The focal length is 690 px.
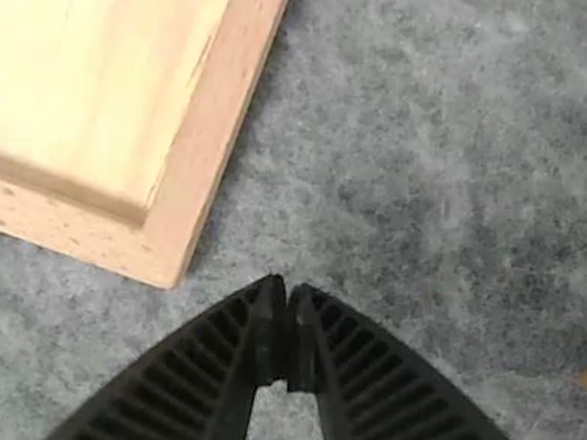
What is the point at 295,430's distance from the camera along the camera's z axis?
14.7 centimetres

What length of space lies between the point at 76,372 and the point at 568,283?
0.10m

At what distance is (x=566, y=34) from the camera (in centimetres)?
13.9

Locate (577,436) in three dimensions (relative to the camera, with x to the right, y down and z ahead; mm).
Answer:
(60, 46, 147)

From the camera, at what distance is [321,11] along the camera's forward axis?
0.14 meters

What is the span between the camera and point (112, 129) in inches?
5.46

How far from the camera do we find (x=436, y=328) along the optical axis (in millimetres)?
145

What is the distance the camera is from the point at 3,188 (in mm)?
130

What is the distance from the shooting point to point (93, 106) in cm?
13.8

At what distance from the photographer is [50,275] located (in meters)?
0.14

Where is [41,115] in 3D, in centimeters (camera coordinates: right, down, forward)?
(-5.0, -2.1, 13.9)

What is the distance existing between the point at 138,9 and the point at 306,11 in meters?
0.03

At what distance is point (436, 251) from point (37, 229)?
3.12 inches

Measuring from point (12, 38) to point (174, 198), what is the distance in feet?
0.15

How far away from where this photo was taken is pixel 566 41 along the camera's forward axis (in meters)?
0.14

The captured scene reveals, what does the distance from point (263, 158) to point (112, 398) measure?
2.44 inches

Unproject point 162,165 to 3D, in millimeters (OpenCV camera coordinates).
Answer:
(-26, -11, 139)

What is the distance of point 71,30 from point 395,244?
0.258 ft
